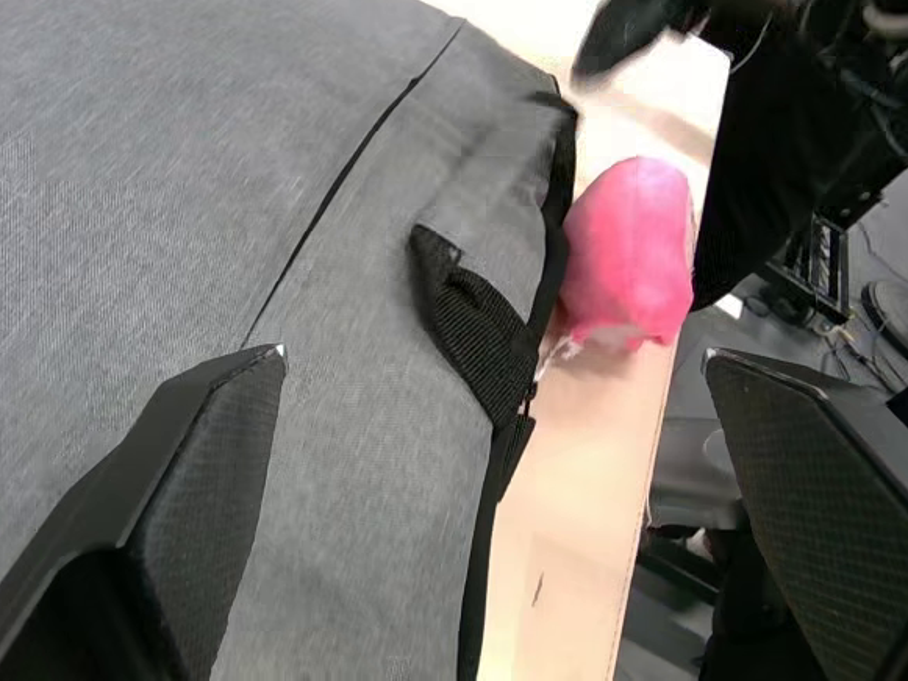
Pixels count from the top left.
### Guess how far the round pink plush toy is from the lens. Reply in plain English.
Depth: 269 millimetres.

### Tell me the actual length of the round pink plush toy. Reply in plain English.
89 millimetres.

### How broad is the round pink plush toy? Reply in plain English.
Close to 54 millimetres.

